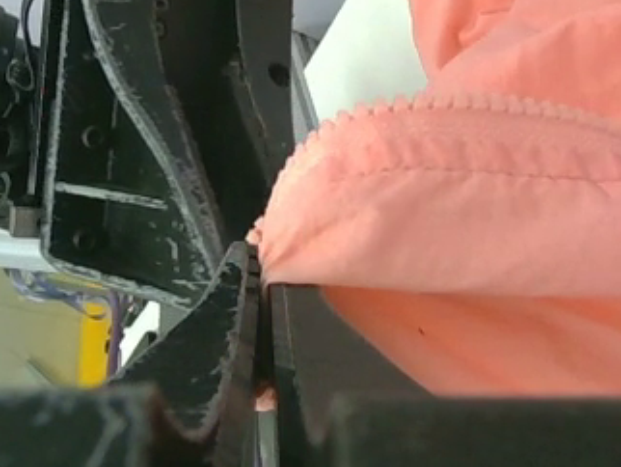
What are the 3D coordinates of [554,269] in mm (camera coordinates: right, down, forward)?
(44, 6, 140)

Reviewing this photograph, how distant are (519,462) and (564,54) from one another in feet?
0.75

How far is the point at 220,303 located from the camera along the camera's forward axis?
0.357 feet

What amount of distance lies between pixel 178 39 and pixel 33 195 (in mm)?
67

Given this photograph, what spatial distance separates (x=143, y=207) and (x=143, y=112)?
0.088 feet

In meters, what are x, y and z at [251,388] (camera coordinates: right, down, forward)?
(-0.006, 0.016, 0.080)

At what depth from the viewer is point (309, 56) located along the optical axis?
0.76 m

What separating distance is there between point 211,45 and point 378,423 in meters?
0.20

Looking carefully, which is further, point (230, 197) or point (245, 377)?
point (230, 197)

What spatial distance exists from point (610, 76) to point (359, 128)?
0.14m

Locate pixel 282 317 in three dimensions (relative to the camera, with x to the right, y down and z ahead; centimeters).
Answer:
(-0.4, 1.1, 10.3)

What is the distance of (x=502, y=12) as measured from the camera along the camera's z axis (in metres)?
0.41

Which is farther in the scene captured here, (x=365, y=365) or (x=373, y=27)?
(x=373, y=27)

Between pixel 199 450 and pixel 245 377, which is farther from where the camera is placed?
pixel 245 377

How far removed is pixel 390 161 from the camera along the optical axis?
0.13m

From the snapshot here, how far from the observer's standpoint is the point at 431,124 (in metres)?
0.14

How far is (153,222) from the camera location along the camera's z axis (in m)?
0.20

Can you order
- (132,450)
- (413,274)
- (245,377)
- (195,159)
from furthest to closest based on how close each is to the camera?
(195,159) → (413,274) → (245,377) → (132,450)

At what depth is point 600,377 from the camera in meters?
0.16

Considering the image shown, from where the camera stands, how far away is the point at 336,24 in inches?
26.54

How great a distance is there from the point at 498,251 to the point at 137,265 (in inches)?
4.03

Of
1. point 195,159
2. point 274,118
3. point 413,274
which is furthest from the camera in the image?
point 274,118

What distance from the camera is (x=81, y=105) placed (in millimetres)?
213
